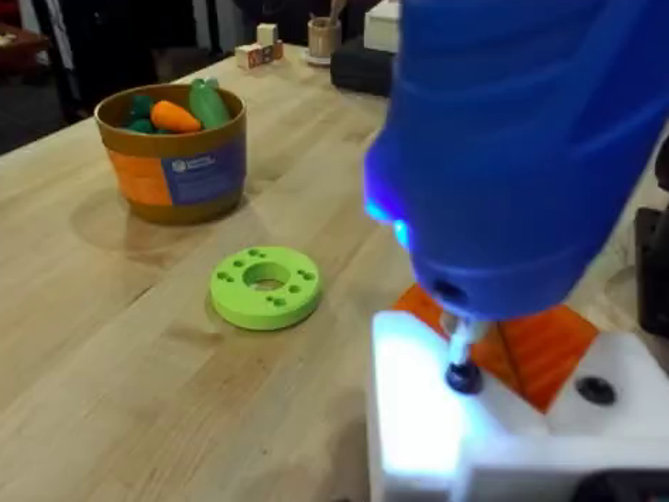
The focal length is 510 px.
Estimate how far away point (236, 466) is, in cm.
30.6
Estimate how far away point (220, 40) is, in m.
2.658
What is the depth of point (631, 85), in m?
0.070
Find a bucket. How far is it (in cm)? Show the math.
Location: (178, 169)
Edges: (109, 154), (244, 154)
Span in pixels = 244 − 109 = 135 px
Real span ≈ 12.0 cm
Distance from the camera = focal length × real span / span in pixels = 510 × 12.0 / 135 = 45.3 cm
